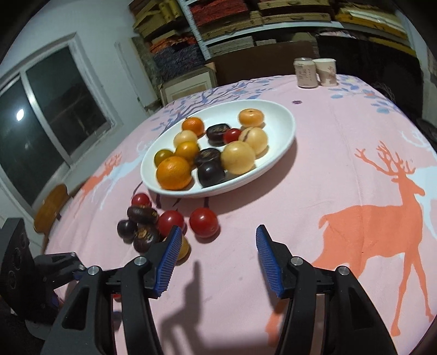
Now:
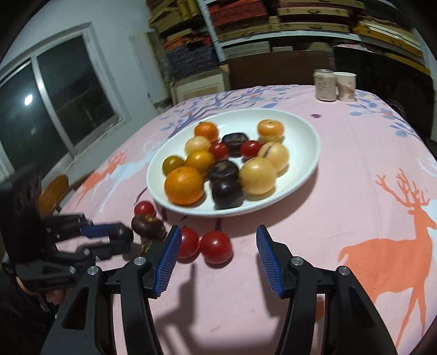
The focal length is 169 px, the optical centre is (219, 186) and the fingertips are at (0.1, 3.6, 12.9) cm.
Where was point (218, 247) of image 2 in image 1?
[204, 221]
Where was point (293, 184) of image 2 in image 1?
[270, 162]
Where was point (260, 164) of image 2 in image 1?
[239, 146]
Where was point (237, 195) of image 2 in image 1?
[220, 175]
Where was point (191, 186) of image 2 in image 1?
[179, 172]
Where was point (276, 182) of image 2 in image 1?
[256, 162]
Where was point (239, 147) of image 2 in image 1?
[222, 136]
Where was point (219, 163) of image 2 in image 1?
[204, 150]
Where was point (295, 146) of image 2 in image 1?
[274, 130]
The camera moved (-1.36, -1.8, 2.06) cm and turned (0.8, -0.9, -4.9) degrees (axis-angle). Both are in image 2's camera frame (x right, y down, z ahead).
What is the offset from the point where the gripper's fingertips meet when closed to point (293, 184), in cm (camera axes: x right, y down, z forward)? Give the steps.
Match in image 1: (270, 162)
Lens distortion: too large to triangulate
Estimated depth: about 14.5 cm
Right of the camera: about 6.8 cm
Down from the camera: about -0.1 cm
From the fingertips = (right, down, depth) - fingertips = (6.8, -0.1, 14.5) - (0.1, 3.6, 12.9) = (6.7, -3.7, 1.6) cm
Between the fingers? no
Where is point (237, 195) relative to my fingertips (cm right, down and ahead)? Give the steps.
Match in image 1: (220, 175)
Lens distortion: small
Without the rotation = (220, 175) rotated by (-0.8, 0.9, 4.9) degrees = (223, 178)
Parallax in y = 178 - 195 = -17 px
Pixels from centre = 178 - 186 = -8 px
Depth = (focal length * move down - pixels from centre * move ahead) / parallax = (169 * (-1.8) - (-8) * 2.06) / (-17) = (-304.2 - (-16.48)) / (-17) = -287.72 / (-17) = 16.9 cm
Right of the camera = (x - centre x) * depth / focal length = (237 - 219) * 16.9 / 169 = 1.8 cm
Down from the camera = (y - centre y) * depth / focal length = (195 - 186) * 16.9 / 169 = 0.9 cm
From the fingertips = (right, down, depth) - fingertips = (1.8, 0.9, 16.9) - (0.1, 3.6, 12.9) = (1.7, -2.7, 4.0) cm
Between the fingers? no
